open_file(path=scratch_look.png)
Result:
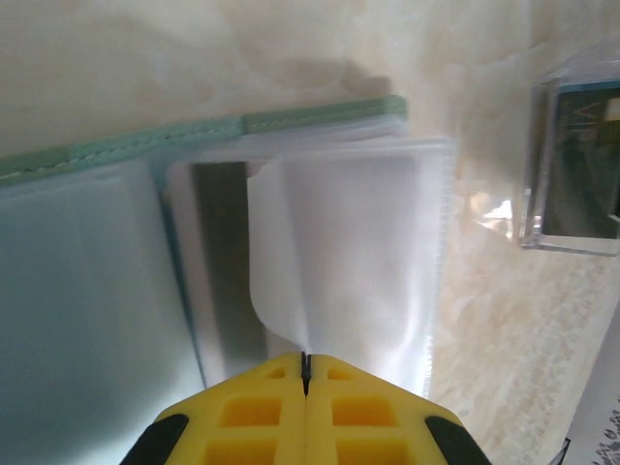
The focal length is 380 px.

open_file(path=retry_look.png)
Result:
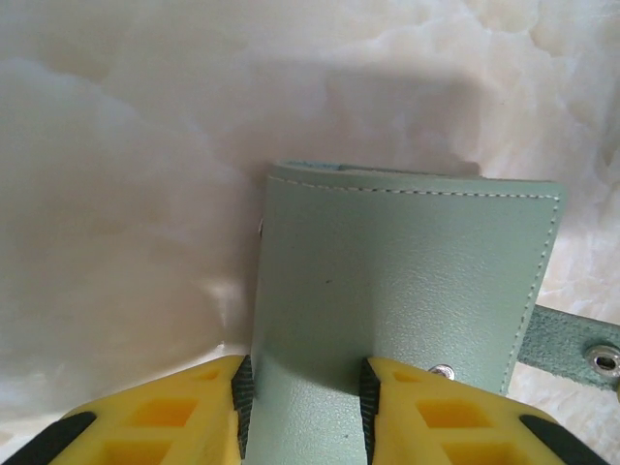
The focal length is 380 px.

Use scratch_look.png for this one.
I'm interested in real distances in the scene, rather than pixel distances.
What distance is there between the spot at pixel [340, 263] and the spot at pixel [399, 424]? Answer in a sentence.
A string stretched from the spot at pixel [340, 263] to the spot at pixel [399, 424] would measure 6.0 cm.
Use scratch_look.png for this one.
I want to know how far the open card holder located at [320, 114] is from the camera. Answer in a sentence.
The camera is separated from the open card holder located at [320, 114] by 11.4 cm.
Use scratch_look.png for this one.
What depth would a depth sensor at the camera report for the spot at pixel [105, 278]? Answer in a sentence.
Along the camera's viewing axis, the spot at pixel [105, 278] is 8.4 cm out.
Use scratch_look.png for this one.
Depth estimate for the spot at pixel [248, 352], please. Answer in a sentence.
Relative to the camera, the spot at pixel [248, 352] sits at a depth of 11.5 cm.
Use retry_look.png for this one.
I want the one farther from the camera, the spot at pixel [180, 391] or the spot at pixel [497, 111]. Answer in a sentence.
Depth comparison of the spot at pixel [180, 391] and the spot at pixel [497, 111]: the farther is the spot at pixel [497, 111].
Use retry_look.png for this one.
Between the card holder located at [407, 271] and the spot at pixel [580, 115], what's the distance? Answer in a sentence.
The distance separating the card holder located at [407, 271] and the spot at pixel [580, 115] is roughly 11.2 cm.
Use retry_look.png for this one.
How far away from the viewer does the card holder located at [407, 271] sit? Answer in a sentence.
Relative to the camera, the card holder located at [407, 271] sits at a depth of 8.5 cm.
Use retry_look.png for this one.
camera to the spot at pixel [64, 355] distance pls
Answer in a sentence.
By my estimate, the spot at pixel [64, 355] is 8.2 cm from the camera.
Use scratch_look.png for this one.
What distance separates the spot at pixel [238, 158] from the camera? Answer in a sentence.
From where the picture was taken, the spot at pixel [238, 158] is about 9.6 cm away.
